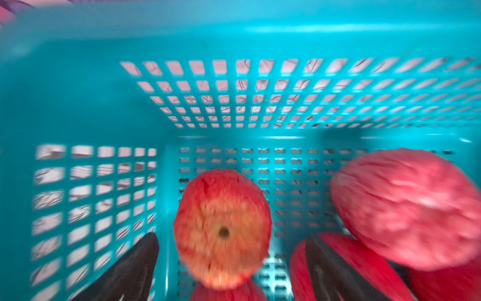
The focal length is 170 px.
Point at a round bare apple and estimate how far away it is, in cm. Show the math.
Pixel: (223, 224)
Edges: (174, 221), (270, 237)
Size in pixels = √((270 - 174)² + (237 - 221)²) = 97 px
Physical size ≈ 6.0 cm
Depth = focal length × physical size / size in pixels = 170 × 6.0 / 97 = 10.5 cm
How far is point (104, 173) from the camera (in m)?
0.11
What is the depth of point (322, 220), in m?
0.15
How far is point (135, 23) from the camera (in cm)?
6.3
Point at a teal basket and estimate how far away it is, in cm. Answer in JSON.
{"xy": [147, 93], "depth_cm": 10.2}
